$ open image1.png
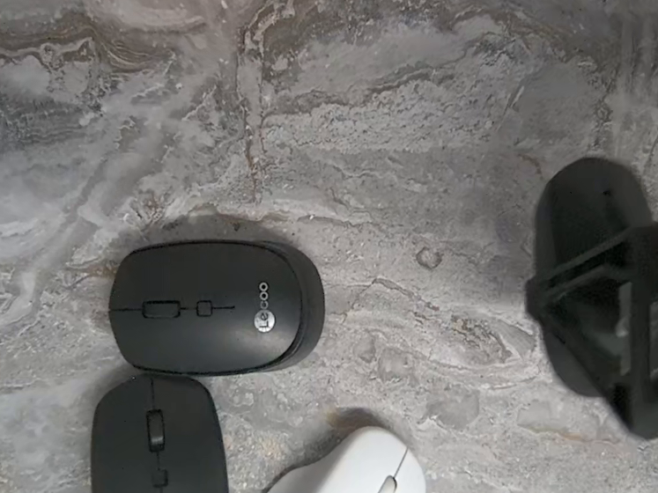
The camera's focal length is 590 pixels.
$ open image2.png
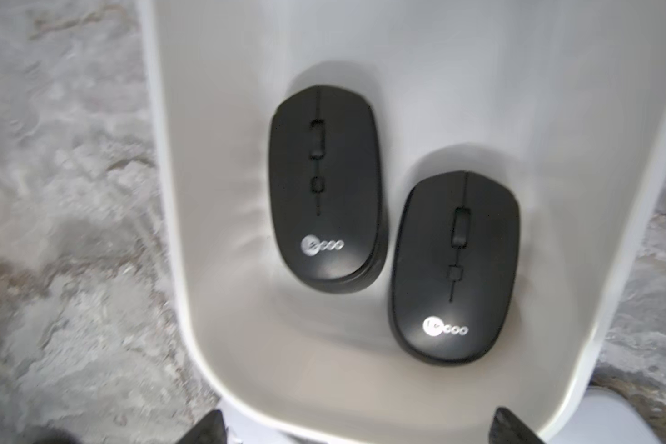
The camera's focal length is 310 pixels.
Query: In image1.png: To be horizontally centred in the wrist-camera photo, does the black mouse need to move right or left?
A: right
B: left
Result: A
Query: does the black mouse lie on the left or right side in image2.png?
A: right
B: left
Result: A
